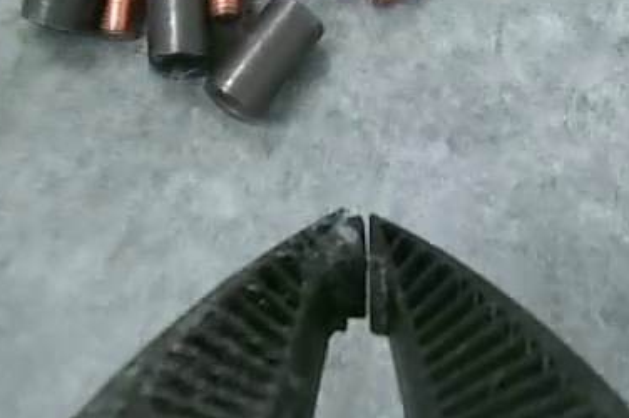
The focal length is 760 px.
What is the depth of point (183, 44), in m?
0.199
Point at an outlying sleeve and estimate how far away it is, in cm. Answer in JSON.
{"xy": [265, 56], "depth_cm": 20.3}
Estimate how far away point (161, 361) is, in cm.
9.4
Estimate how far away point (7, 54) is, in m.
0.208
